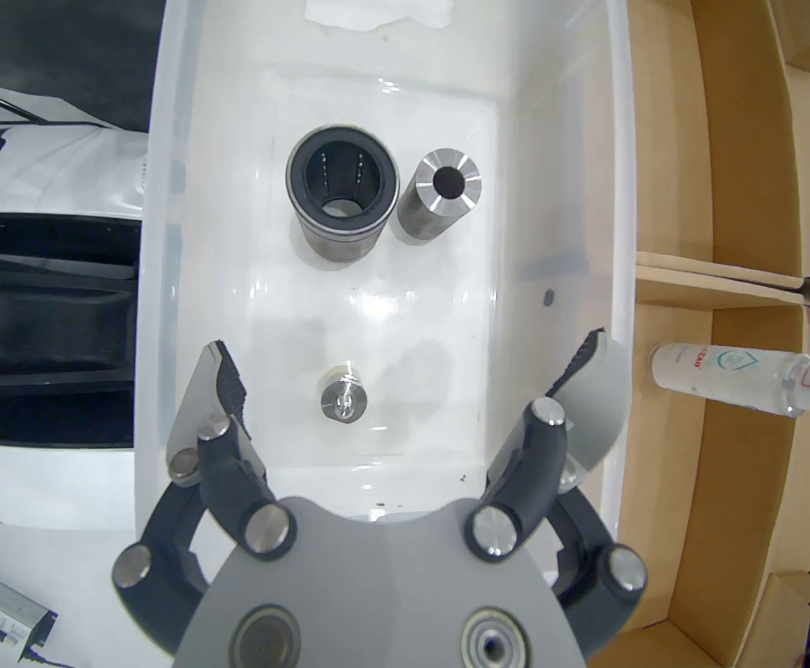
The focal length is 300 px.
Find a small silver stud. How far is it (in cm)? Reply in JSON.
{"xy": [343, 401], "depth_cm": 16.2}
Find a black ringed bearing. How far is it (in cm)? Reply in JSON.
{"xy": [341, 189], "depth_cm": 18.7}
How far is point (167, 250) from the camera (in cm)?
10.2
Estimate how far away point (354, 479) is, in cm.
21.1
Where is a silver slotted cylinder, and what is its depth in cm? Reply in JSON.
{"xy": [439, 197], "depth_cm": 16.3}
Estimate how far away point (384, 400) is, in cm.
21.4
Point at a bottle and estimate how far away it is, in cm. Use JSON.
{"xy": [721, 377], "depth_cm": 18.9}
